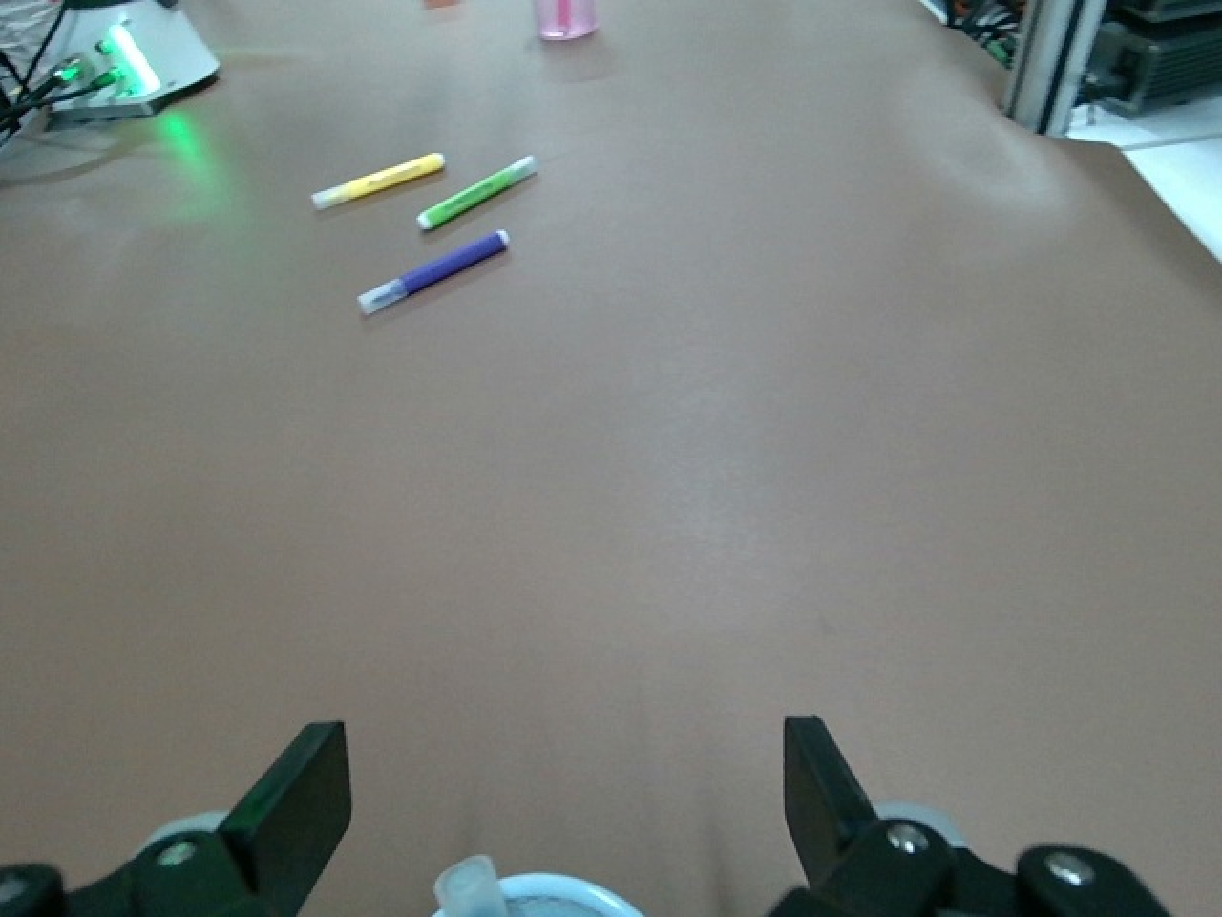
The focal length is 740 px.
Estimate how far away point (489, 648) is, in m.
0.36
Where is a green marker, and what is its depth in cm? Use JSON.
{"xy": [503, 180], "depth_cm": 68.3}
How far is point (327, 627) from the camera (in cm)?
38.2
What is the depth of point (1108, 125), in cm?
63.7
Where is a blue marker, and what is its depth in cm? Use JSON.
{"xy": [493, 243], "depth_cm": 60.5}
